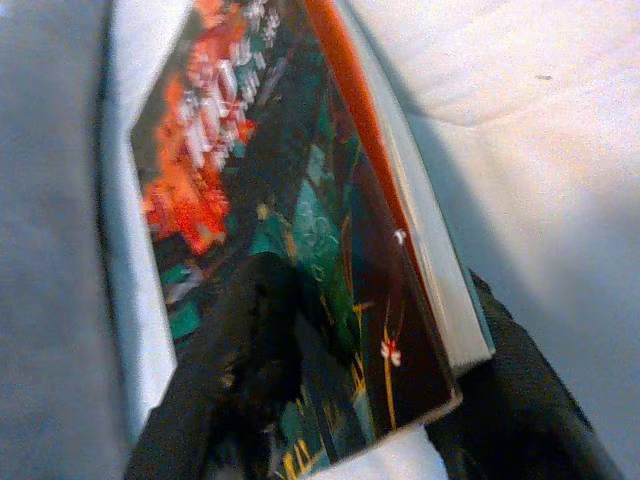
### So how far away from us is point 25,107 in this picture? I need it in inches. Round it.
10 in

### How far apart are point 48,407 and point 437,378 in real space, point to point? I need it in inches. Round it.
8 in

### Which of point 437,378 and point 335,289 is at the greater distance from the camera?
point 335,289

### Which one is closer to the lens, point 450,365 or point 372,233, in this image?
point 450,365

### Estimate the distance between the camera and point 48,407. I need it in inches. Round it.
8 in

